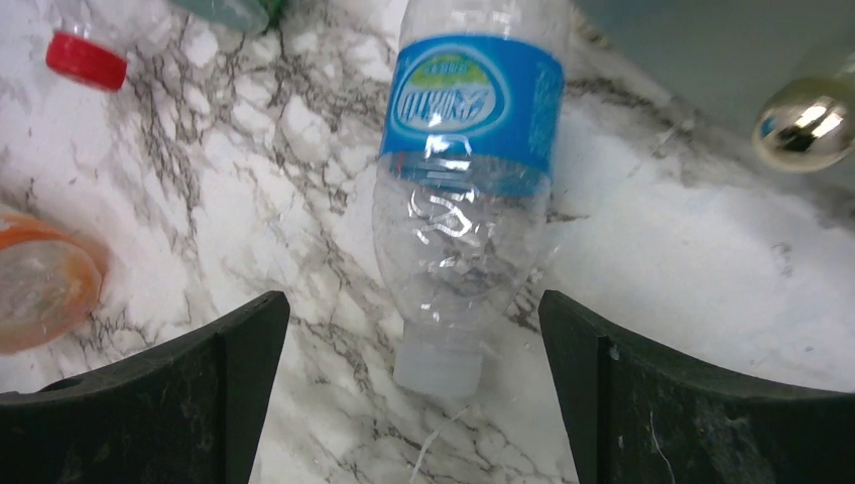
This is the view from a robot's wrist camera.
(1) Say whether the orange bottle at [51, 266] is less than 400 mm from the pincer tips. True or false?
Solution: True
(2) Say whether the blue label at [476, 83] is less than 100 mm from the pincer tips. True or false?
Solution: True
